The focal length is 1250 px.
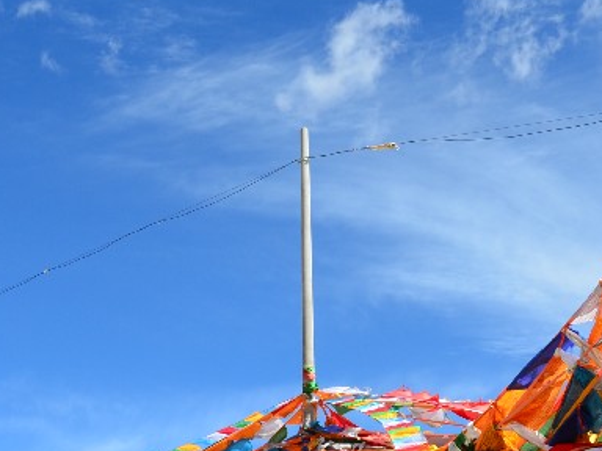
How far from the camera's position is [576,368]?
21.4 feet

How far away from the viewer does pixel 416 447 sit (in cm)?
954

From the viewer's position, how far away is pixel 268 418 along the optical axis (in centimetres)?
1161

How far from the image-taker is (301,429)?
11.4 metres

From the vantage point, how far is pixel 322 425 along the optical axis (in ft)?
37.1

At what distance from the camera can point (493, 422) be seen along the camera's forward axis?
281 inches

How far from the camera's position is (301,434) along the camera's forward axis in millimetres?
11374

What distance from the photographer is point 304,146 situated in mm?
13201
